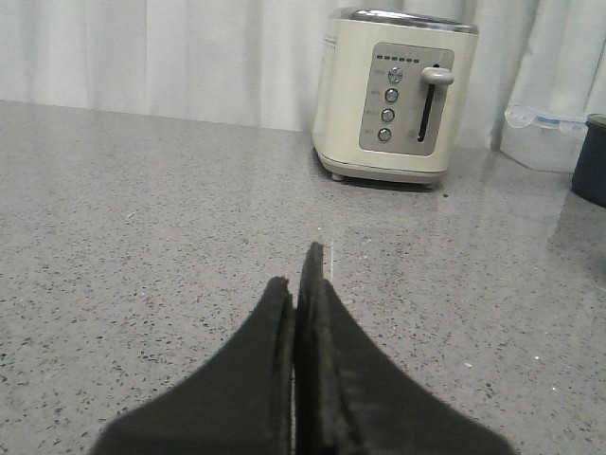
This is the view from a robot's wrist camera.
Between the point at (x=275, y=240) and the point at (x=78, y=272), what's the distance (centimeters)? 14.2 centimeters
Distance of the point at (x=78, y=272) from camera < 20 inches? yep
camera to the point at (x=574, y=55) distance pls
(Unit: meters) 0.736 meters
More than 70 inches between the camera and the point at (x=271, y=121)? nope
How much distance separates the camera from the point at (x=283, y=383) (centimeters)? 7.9 centimeters
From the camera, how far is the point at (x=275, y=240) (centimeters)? 37.1 centimeters
